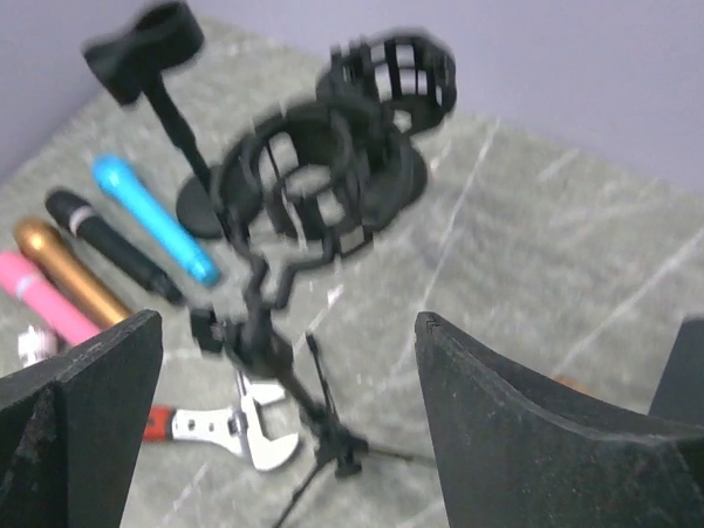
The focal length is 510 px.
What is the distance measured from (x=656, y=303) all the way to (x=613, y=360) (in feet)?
0.231

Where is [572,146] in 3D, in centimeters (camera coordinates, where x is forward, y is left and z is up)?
(57.9, -24.0, 12.9)

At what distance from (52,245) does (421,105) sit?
44.7 centimetres

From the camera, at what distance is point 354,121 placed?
0.777 ft

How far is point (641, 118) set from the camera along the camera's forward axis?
50.9 cm

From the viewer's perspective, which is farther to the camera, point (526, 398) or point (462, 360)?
point (462, 360)

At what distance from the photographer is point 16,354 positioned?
0.543m

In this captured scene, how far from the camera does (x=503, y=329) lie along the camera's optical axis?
0.492 m

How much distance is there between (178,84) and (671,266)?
2.135ft

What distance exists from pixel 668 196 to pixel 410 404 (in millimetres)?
336

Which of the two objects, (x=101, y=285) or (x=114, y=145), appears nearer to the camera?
(x=101, y=285)

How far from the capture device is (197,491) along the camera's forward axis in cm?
45.3

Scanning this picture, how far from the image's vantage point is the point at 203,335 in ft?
0.669

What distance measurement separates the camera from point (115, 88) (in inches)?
16.08

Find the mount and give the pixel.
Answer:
(303, 189)

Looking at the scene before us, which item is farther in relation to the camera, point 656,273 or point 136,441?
point 656,273

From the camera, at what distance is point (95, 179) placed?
0.603m

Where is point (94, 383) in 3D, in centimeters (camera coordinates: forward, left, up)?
(9.8, 5.2, -2.4)
